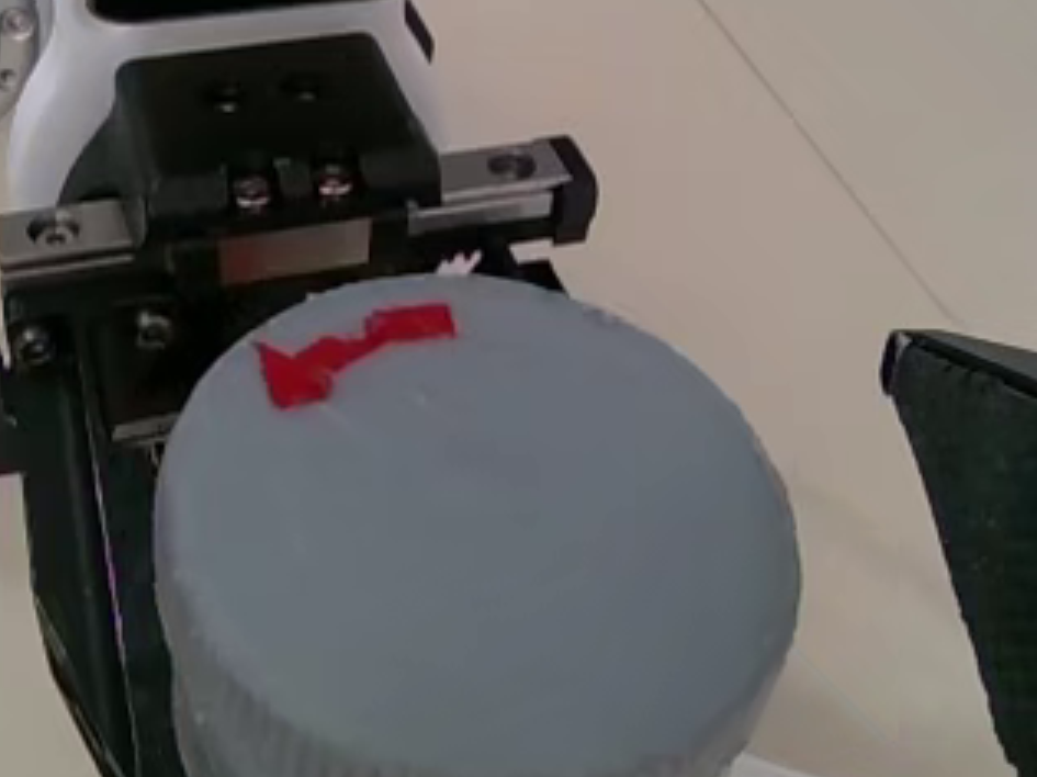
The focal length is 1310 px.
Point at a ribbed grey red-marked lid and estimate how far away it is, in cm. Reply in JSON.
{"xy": [475, 544], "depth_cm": 8.8}
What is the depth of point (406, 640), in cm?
8.2
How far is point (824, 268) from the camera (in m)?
0.39
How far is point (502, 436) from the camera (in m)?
0.10
